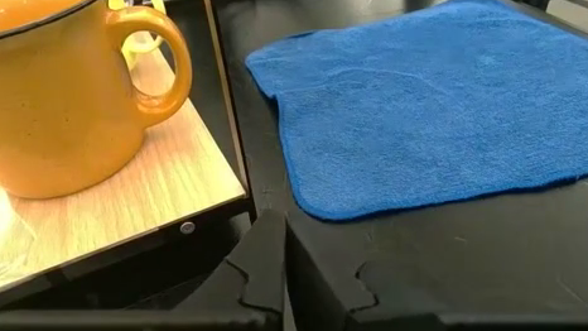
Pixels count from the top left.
Where is the yellow mug near (13, 53) left-right relative to the gripper fingers, and how far, in cm? Number only. Use signs: + is right.
-11.2
What distance along the pointing axis separates the jaws from the yellow mug near (13, 53), in cm? Number only.
8.5
To center the gripper on the blue cloth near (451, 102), go left or right?
right
According to the camera on the gripper, do we move up or down to point at the yellow mug near (13, 53)?
up
